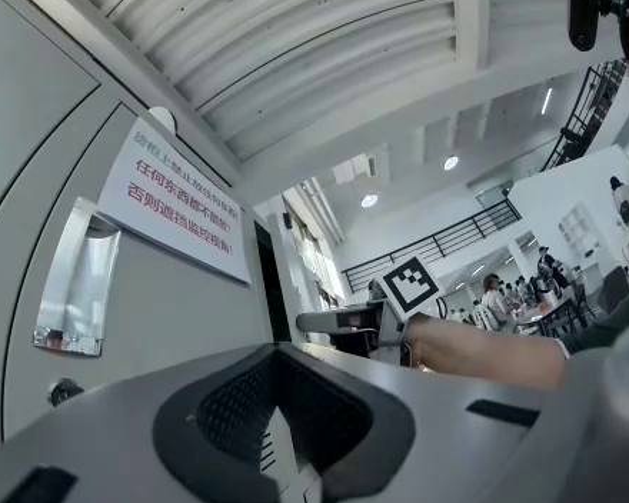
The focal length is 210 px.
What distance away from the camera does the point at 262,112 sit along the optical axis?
1.190 m

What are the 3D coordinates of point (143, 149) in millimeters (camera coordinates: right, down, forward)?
(-177, -110, 170)

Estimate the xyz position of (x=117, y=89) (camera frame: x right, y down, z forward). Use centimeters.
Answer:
(-21.5, -18.9, 14.4)

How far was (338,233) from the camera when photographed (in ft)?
23.035

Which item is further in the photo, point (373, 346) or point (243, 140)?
point (243, 140)

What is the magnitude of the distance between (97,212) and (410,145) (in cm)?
577.5

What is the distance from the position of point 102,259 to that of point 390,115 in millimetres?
1522

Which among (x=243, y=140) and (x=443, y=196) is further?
(x=443, y=196)

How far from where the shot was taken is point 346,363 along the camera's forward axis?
8.4 centimetres

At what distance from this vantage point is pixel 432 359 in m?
0.257

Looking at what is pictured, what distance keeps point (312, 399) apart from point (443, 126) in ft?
20.070

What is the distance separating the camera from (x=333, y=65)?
3.477 feet

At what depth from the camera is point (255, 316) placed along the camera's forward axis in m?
0.281

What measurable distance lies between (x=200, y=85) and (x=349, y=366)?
143.3 cm

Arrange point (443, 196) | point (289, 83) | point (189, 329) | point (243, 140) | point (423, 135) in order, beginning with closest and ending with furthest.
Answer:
point (189, 329)
point (289, 83)
point (243, 140)
point (423, 135)
point (443, 196)

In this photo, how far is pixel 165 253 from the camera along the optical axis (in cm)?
16.6

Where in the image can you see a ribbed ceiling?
(282,9)

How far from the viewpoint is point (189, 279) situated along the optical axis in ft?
0.611
